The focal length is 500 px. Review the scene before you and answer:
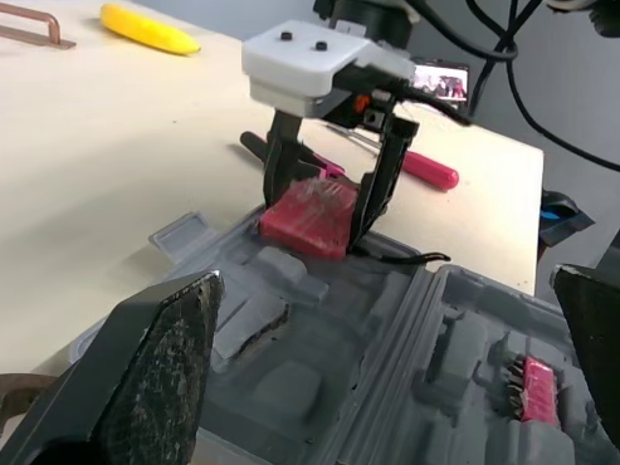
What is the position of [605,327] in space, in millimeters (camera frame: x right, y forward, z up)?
(51, 81, -16)

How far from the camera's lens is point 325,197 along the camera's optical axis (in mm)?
338

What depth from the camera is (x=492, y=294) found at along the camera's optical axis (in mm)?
311

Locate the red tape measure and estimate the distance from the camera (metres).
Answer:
[308, 214], 0.321 metres

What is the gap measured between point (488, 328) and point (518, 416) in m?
0.07

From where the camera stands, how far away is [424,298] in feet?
0.95

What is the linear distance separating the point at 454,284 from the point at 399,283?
4.3cm

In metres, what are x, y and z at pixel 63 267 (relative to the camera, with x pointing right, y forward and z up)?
(-0.128, 0.266, -0.018)

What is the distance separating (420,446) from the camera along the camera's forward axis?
0.667 feet

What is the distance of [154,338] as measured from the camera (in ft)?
0.23

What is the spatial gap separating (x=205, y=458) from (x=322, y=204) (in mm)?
184

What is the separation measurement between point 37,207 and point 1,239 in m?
0.04

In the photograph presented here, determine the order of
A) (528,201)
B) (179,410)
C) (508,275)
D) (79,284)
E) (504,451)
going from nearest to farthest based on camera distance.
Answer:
(179,410) → (504,451) → (79,284) → (508,275) → (528,201)

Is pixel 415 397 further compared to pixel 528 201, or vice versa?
pixel 528 201

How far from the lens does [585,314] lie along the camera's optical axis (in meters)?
0.09

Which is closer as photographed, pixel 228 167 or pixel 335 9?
pixel 335 9

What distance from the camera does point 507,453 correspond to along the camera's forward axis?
0.680ft

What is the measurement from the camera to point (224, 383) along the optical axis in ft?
0.69
